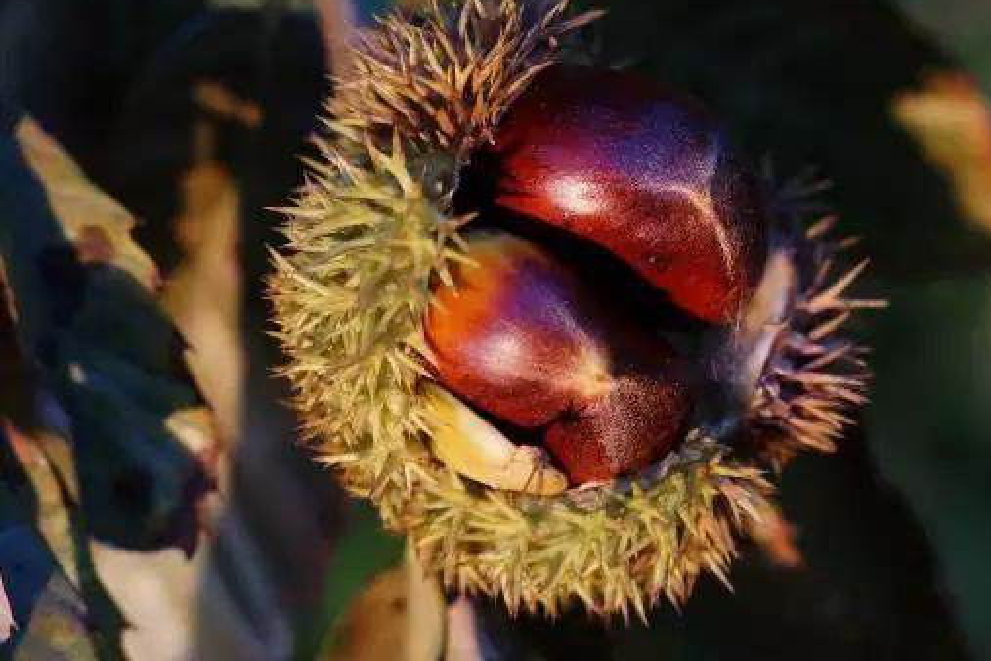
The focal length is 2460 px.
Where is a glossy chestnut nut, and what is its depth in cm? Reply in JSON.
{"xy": [636, 182], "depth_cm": 25.9}
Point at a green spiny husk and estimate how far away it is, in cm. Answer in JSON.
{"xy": [386, 302], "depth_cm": 25.1}
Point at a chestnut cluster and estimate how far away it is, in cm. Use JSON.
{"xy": [565, 308], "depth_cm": 25.4}
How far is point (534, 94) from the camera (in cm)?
26.4
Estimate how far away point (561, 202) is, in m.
0.258
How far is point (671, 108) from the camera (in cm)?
26.2
